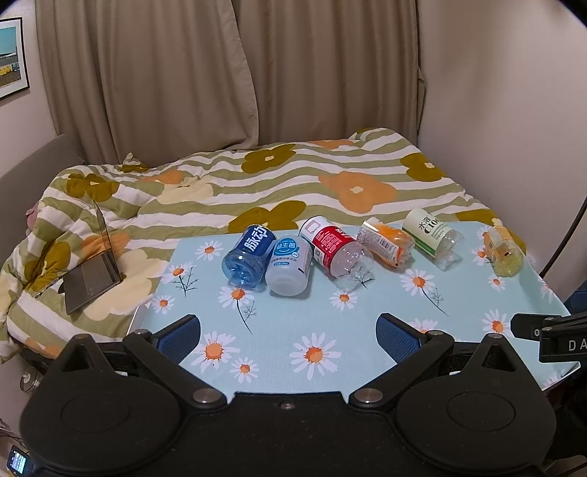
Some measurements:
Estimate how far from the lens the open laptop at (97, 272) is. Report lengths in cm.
Maybe 74.3 centimetres.
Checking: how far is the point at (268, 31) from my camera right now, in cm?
103.5 centimetres or so.
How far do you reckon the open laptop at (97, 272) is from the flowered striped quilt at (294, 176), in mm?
Around 777 millimetres, point to point.
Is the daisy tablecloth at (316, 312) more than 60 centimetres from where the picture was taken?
Nope.
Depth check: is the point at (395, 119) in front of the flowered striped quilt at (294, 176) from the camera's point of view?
Nope.
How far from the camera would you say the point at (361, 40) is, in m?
1.099 metres, roughly.
